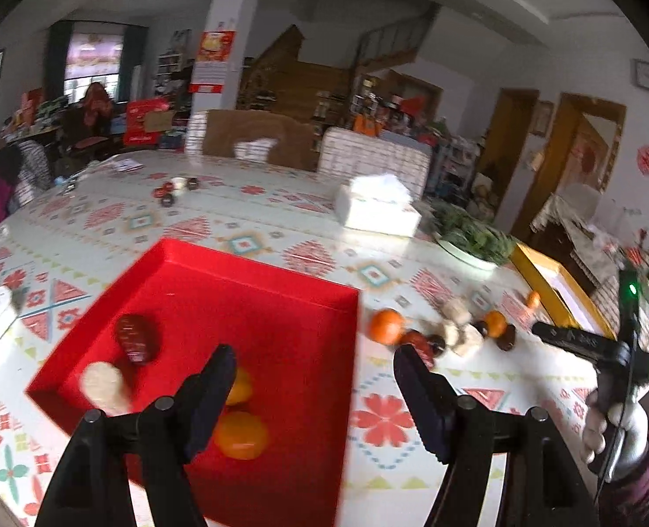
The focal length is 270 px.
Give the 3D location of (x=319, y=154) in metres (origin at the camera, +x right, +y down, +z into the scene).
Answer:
(-0.014, -0.384, 0.901)

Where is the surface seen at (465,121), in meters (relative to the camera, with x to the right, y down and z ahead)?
(2.369, -2.408, 3.628)

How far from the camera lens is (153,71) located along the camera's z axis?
4105 millimetres

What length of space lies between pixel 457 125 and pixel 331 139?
421.9cm

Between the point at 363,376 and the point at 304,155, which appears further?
the point at 304,155

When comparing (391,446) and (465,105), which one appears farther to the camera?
(465,105)

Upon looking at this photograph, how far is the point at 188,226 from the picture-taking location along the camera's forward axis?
36.6 centimetres

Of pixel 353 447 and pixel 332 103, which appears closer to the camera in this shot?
pixel 353 447

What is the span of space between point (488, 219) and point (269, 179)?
3.218 metres

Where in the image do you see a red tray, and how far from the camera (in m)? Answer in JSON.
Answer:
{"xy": [194, 261], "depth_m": 0.281}

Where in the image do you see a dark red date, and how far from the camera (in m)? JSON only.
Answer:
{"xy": [135, 336], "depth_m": 0.170}

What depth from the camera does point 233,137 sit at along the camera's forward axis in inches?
33.09

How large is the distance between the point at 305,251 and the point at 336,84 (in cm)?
390.0

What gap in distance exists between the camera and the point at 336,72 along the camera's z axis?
10.824 feet

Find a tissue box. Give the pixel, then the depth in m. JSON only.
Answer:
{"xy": [379, 209], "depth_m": 0.450}

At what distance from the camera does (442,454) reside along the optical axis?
59 mm

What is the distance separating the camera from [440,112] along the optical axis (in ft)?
12.575

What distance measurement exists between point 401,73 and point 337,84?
1.292m

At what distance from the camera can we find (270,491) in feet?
0.416

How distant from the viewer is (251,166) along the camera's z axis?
66.6 centimetres
